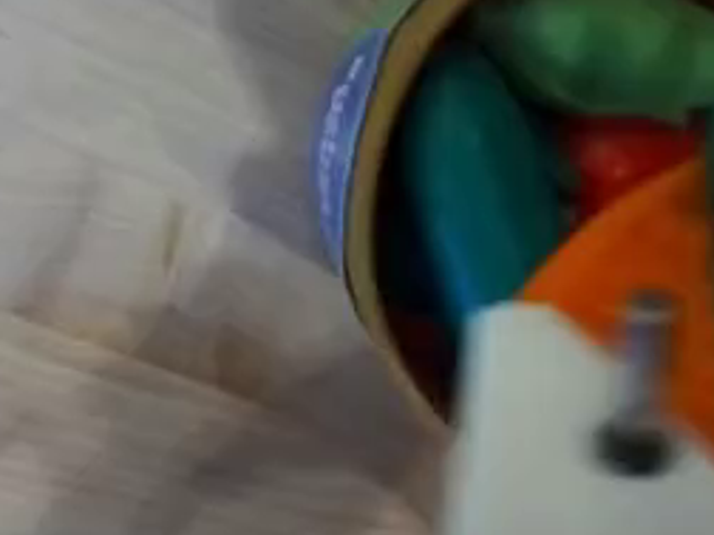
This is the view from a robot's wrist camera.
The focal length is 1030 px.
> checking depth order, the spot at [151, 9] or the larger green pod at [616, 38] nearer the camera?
The larger green pod at [616, 38]
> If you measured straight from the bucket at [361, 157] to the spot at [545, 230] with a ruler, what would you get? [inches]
1.7 inches
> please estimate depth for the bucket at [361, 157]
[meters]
0.207 meters
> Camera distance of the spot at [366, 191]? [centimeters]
20.7 centimeters
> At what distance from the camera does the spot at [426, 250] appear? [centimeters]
22.2 centimeters
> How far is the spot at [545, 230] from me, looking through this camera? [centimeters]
22.0 centimeters
